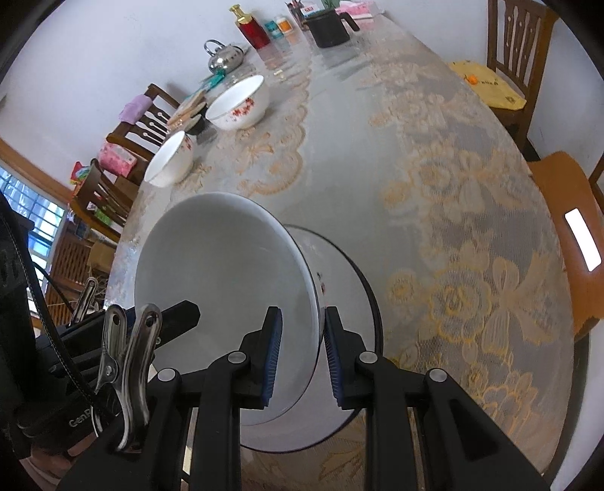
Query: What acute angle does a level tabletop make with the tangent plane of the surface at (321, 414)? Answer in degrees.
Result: 15
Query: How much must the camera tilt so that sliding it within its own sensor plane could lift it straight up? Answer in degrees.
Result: 55
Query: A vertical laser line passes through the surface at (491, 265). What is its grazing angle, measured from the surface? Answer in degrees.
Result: 90
